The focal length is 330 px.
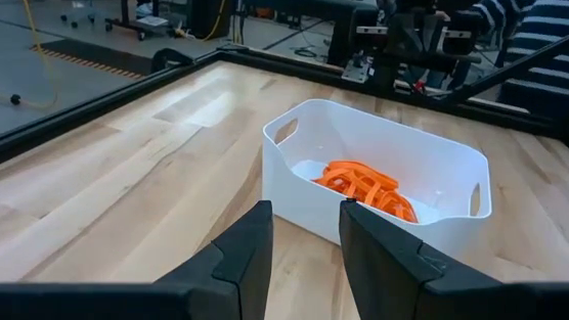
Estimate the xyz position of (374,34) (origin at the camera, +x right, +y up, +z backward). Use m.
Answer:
(0.137, 0.193, -0.508)

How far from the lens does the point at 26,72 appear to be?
2657 mm

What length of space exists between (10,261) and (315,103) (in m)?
0.313

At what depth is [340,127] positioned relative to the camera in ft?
1.293

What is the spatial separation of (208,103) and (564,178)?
0.556m

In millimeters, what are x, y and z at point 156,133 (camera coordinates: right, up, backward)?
(-166, 35, -424)

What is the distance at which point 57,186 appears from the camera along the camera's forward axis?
0.309 m

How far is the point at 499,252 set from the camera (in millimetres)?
333

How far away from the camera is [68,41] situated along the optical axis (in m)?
3.461

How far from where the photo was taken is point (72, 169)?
33.5cm

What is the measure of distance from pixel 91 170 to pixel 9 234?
99 mm

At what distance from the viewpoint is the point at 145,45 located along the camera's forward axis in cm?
376.8

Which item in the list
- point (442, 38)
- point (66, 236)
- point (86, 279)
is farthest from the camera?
point (442, 38)

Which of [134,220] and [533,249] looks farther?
[533,249]

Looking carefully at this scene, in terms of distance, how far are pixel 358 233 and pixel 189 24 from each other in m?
4.615

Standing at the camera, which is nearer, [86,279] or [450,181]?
[86,279]

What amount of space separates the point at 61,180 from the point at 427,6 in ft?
1.722

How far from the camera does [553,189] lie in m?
0.466

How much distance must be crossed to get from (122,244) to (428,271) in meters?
0.261

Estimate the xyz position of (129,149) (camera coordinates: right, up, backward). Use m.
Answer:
(-0.182, 0.012, -0.384)

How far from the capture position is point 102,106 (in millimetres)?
443

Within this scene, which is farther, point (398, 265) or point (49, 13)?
point (49, 13)

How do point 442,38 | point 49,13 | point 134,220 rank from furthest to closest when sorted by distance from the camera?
1. point 49,13
2. point 442,38
3. point 134,220
